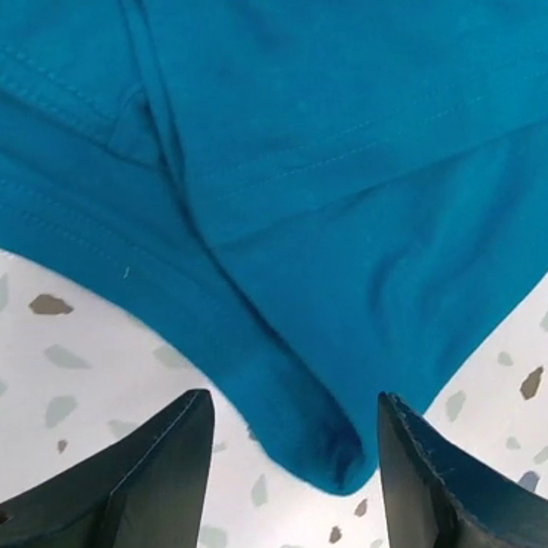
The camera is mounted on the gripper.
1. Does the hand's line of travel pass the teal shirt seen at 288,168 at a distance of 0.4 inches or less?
No
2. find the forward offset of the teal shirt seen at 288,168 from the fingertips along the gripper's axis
2.6 inches or so.
